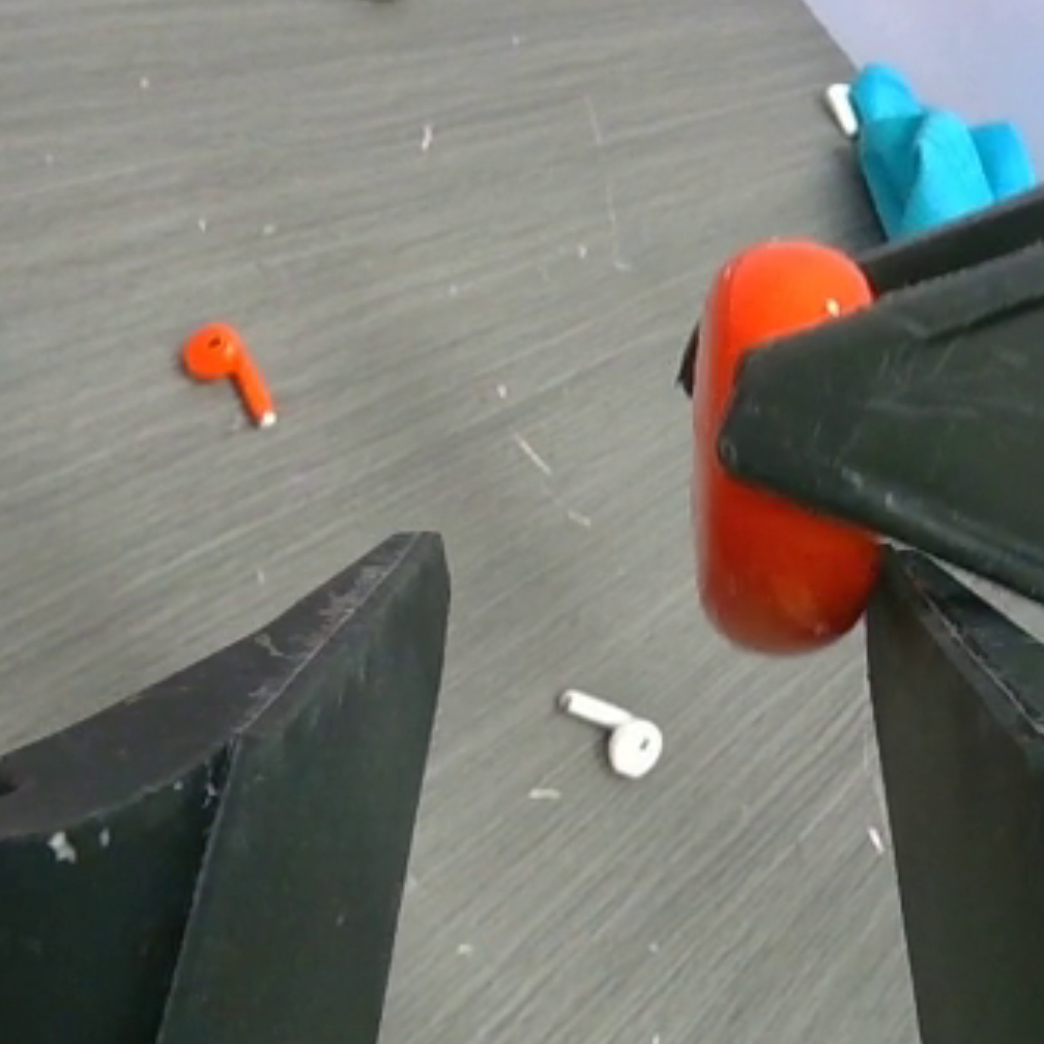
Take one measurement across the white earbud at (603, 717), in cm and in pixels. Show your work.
Real span ≈ 3.2 cm
Endpoints: (576, 690), (653, 767)
Span in the image = √((653 − 576)² + (767 − 690)²) = 109 px
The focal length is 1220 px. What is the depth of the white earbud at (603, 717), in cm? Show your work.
Distance = focal length × real span / span in the image = 1220 × 3.2 / 109 = 35.8 cm
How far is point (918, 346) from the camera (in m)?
0.12
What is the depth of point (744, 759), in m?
0.39
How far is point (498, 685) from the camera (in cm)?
35.1
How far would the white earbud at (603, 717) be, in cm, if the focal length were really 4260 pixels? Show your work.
Distance = focal length × real span / span in the image = 4260 × 3.2 / 109 = 125.1 cm
